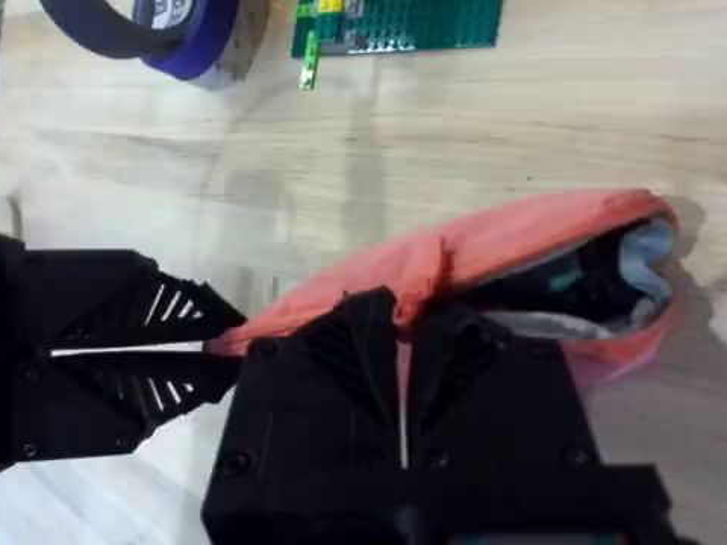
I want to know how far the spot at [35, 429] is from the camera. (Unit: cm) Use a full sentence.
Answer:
The spot at [35, 429] appears at a camera distance of 24 centimetres.
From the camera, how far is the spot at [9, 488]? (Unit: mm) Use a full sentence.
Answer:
The depth of the spot at [9, 488] is 652 millimetres.
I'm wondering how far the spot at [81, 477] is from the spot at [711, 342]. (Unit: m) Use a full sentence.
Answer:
The segment joining the spot at [711, 342] and the spot at [81, 477] has a length of 0.56 metres.
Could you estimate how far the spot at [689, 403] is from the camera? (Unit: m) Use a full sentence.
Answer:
The spot at [689, 403] sits 0.23 metres from the camera.
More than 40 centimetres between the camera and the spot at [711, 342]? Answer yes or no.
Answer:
no
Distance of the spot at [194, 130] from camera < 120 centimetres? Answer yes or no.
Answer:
yes
